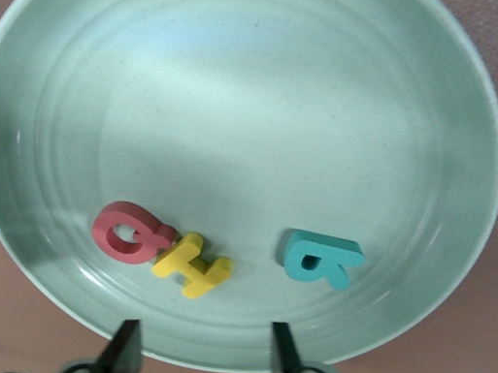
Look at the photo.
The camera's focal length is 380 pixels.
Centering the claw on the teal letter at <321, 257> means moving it 0.05 metres right and 0.04 metres up.
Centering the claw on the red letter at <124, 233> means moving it 0.04 metres left and 0.05 metres up.
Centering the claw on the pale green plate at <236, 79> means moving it 0.01 metres right and 0.11 metres up.
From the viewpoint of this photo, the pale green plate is 0.14 metres away.
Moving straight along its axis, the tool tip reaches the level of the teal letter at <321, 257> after 0.01 metres.
